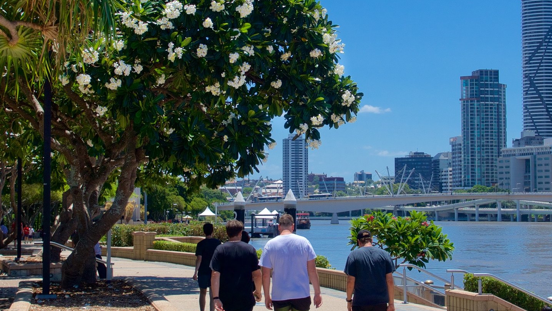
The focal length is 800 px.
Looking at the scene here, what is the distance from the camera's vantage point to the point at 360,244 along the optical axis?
8836 mm

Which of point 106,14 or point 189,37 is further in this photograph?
point 189,37

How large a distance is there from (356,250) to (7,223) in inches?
2208

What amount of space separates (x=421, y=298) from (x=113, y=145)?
8.99 metres

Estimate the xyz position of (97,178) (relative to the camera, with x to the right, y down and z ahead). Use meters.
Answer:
(-3.11, 0.40, 14.07)

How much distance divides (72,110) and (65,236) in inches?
280

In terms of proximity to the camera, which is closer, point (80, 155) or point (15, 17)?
point (15, 17)

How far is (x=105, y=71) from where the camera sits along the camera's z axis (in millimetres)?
11659

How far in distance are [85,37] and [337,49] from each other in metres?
5.21

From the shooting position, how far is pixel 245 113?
39.2 feet

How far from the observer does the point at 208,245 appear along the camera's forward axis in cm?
1240

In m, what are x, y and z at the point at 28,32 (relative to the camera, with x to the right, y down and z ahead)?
(-2.99, -1.48, 9.70)

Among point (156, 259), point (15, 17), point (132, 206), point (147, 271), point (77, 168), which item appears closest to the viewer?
point (15, 17)

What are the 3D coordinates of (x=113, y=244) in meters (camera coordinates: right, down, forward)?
(-6.63, 3.63, 33.09)

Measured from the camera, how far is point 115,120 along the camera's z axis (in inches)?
506

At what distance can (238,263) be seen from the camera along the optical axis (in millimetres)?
8377

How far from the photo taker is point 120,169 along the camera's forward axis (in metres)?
16.3

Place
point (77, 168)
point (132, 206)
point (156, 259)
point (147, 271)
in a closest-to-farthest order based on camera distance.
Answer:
point (77, 168)
point (147, 271)
point (156, 259)
point (132, 206)

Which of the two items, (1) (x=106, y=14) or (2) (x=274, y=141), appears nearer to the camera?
(1) (x=106, y=14)

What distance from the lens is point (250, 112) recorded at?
11893mm

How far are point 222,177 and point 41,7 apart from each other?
5.40 m

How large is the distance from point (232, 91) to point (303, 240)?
13.2ft

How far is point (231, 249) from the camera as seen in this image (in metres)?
8.39
